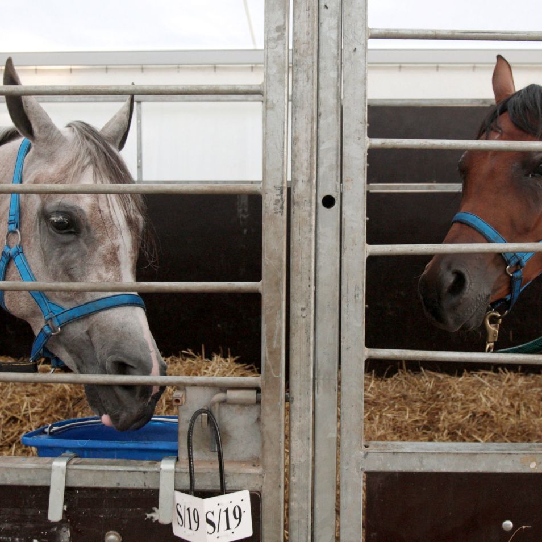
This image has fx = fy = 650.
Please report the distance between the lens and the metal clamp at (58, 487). Around 119.1 centimetres.
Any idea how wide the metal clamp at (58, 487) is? Around 2.7 centimetres.
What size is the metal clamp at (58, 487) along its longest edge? Around 12.4 centimetres.
